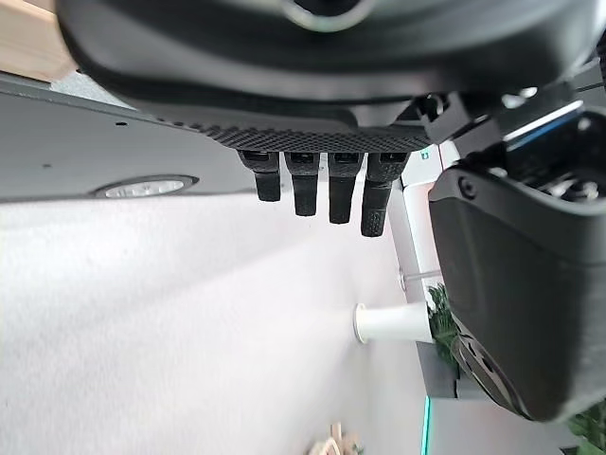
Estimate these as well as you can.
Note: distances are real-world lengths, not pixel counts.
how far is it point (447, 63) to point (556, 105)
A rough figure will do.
1 in
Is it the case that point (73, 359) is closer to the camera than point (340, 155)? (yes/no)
no
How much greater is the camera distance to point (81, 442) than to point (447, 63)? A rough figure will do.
18 in
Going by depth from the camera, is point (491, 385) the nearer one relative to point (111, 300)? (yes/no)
yes
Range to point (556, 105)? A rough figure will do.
2 in
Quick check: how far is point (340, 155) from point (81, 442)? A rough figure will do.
27 in
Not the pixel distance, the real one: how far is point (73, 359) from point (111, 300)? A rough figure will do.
5 in
